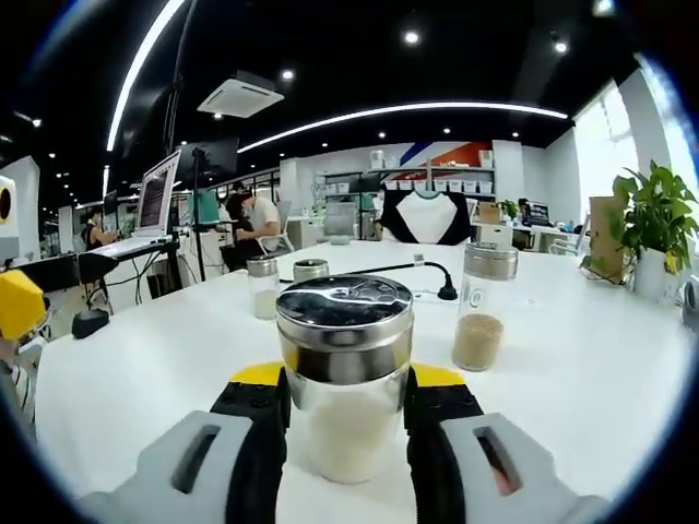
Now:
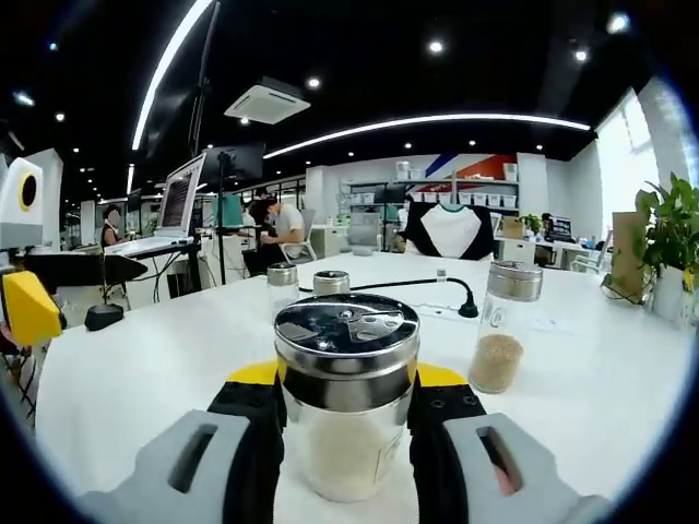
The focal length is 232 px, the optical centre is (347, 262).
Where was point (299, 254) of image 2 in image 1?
[277, 247]
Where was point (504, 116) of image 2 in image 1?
[479, 104]
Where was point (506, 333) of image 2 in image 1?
[485, 312]
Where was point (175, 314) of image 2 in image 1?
[159, 315]
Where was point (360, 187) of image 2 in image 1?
[335, 177]
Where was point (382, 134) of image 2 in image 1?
[356, 124]
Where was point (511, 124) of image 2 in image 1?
[487, 113]
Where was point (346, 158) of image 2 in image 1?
[320, 149]
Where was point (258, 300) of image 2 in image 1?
[240, 294]
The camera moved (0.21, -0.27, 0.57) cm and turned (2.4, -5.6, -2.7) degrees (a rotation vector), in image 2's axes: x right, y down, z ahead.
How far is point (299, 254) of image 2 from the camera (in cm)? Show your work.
Same point in image 1: (277, 247)
Lens distortion: small
Corrected for the turn = (277, 247) rotated by (-2.4, 5.6, 2.7) degrees = (302, 254)
Disparity in x = 302 - 299 = 3 px, too small to triangulate
Depth by eye ≈ 222.7 cm
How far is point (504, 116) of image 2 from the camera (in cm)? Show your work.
Same point in image 1: (479, 104)
Lens distortion: too large to triangulate
Depth by eye ≈ 218.6 cm
